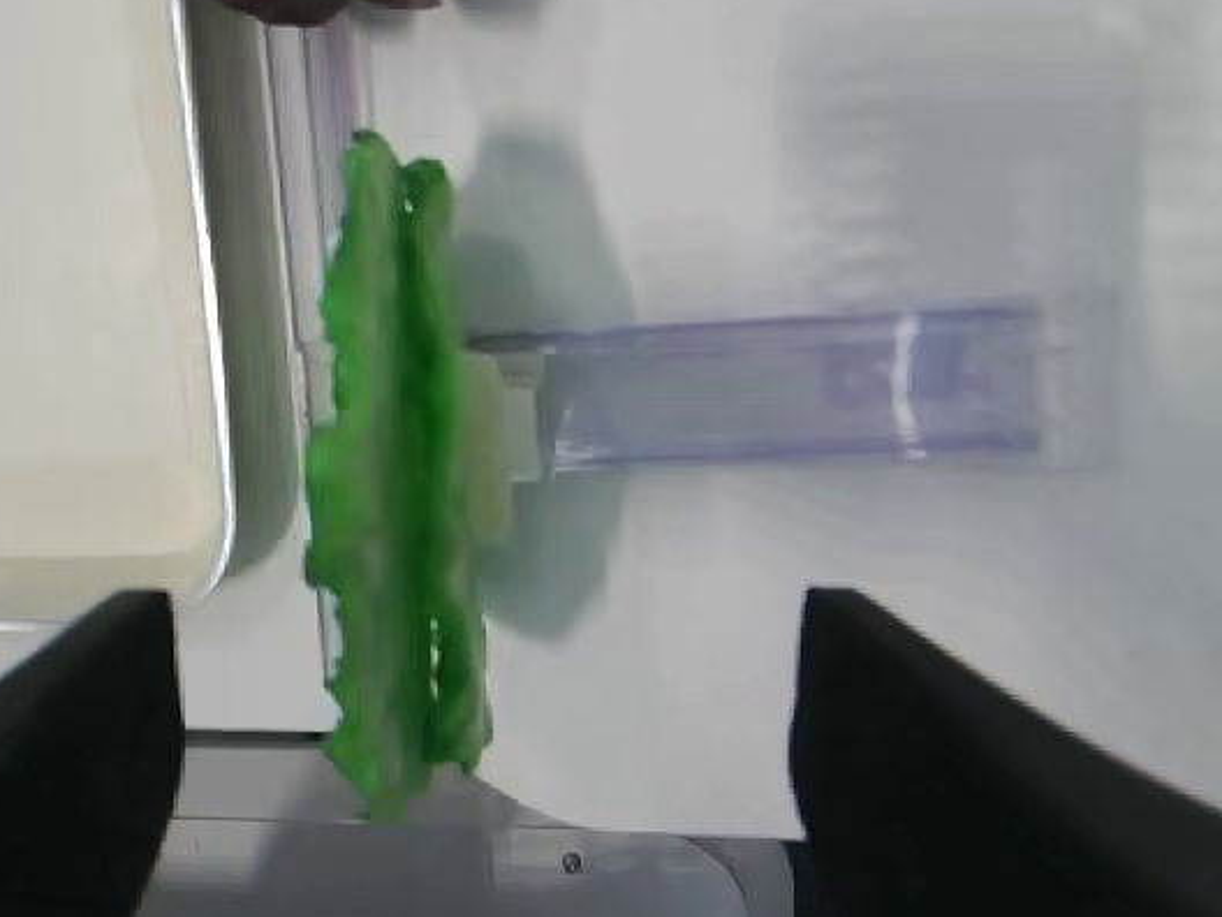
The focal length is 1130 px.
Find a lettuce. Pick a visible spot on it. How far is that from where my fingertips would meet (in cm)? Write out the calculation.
Where the fingertips would meet: pixel (484, 661), depth: about 12.2 cm
Lettuce: pixel (399, 510), depth: about 17.0 cm
Forward = object depth - fingertip depth = 17.0 - 12.2 = 4.8 cm
Right of the fingertips: about -1.3 cm
Down from the fingertips: about -1.3 cm
Distance = sqrt(forward^2 + right^2 + down^2) = sqrt(4.8^2 + (-1.3)^2 + (-1.3)^2) = 5.1 cm
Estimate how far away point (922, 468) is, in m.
0.265
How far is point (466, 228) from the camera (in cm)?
27.1
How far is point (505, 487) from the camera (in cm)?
21.9
